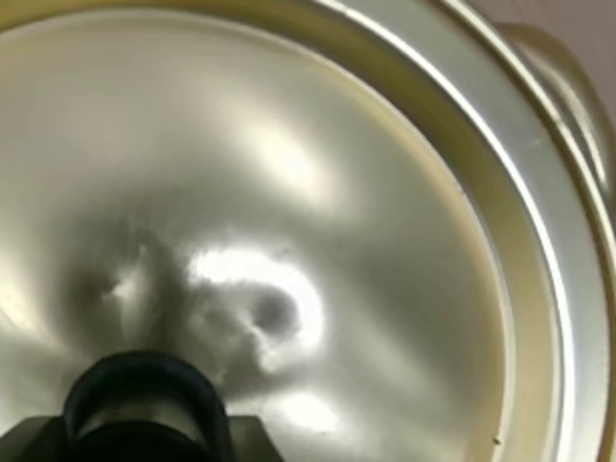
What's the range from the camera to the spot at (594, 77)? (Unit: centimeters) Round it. Roughly 24 centimeters.
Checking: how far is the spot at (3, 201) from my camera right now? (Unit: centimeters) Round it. Roughly 14 centimeters from the viewpoint.
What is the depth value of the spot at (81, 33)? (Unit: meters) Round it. The depth is 0.14 meters.
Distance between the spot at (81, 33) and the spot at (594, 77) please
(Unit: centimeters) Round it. About 17 centimeters.
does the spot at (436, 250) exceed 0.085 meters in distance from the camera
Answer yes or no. Yes
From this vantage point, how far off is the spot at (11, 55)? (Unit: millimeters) It's roughly 134 millimeters from the lens.
